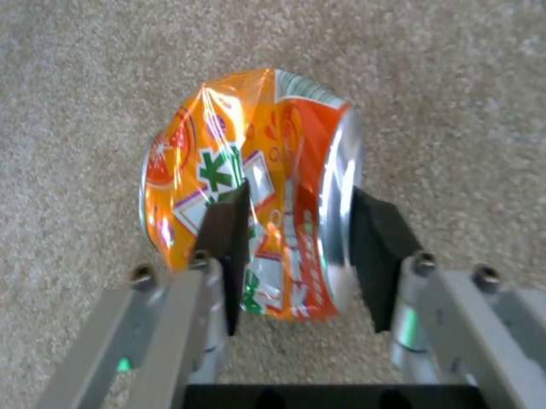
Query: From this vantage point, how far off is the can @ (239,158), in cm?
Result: The camera is 10.9 centimetres from the can @ (239,158).
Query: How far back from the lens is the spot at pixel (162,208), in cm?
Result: Depth: 11.4 centimetres.
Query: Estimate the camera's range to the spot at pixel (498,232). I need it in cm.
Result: I'd say 13.0 centimetres.
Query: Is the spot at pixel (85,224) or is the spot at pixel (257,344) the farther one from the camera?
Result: The farther one is the spot at pixel (85,224).
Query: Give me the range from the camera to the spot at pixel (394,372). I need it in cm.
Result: The spot at pixel (394,372) sits about 13.9 centimetres away.
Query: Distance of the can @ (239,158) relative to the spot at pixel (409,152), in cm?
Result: It comes to 9.1 centimetres.
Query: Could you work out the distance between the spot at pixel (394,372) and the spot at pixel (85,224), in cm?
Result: roughly 21.3 centimetres
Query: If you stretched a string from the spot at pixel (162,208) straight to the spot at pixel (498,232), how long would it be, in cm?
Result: 15.3 centimetres or so.
